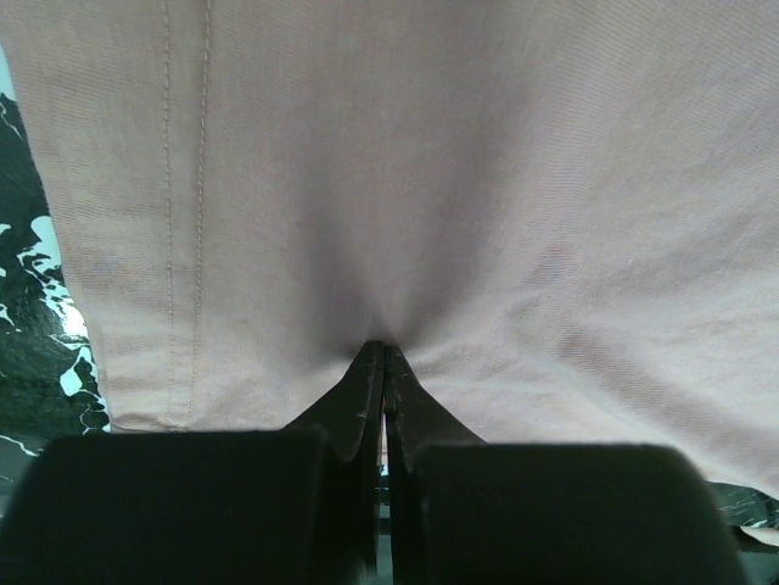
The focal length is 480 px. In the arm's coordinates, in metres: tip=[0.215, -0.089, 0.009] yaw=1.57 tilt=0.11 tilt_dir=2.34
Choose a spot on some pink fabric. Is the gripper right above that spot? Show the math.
Pink fabric: at (520, 191)
Going straight down, the gripper lands at: (385, 358)
Error right in the picture ~ 0.031 m
Error up in the picture ~ 0.060 m
Picture right, in the arm's axes = (cos(yaw), sin(yaw)) = (cos(1.57), sin(1.57)) = (0.001, 1.000)
Picture up, in the arm's axes = (-sin(yaw), cos(yaw)) = (-1.000, 0.001)
Move = error right * picture right + error up * picture up = 0.031 * (0.001, 1.000) + 0.060 * (-1.000, 0.001) = (-0.060, 0.031) m
Target = tip + move = (0.215, -0.089) + (-0.060, 0.031) = (0.155, -0.058) m
Distance to move = sqrt((-0.060)**2 + 0.031**2) = 0.068 m
Lined up (within 0.02 m)? 0.068 >= 0.02, so no
